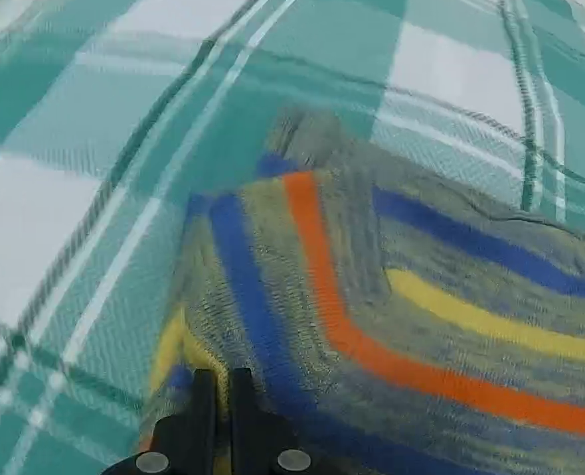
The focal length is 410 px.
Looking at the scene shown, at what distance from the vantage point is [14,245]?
0.11 m

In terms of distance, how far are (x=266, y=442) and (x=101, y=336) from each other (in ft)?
0.19

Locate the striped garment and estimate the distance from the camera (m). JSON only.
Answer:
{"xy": [446, 351], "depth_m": 0.104}

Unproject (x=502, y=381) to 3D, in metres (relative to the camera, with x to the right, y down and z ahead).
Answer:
(0.061, 0.038, 0.100)

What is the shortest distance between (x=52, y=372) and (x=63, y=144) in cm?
8.7

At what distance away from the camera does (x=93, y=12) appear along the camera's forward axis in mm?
185

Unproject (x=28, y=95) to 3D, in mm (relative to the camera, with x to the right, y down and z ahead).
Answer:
(-116, -69, 150)

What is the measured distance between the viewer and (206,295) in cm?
10.8

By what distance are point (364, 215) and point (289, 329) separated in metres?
0.04

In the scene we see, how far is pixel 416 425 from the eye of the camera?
97 mm

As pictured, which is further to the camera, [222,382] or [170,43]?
[170,43]

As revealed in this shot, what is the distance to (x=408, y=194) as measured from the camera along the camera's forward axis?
0.419 ft

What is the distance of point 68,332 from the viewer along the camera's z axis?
0.333 feet

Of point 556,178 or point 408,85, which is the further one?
point 556,178

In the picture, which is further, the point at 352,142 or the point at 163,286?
the point at 352,142

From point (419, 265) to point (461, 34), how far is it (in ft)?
0.50

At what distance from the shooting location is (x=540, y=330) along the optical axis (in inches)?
4.18

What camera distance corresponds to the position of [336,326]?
0.341 feet
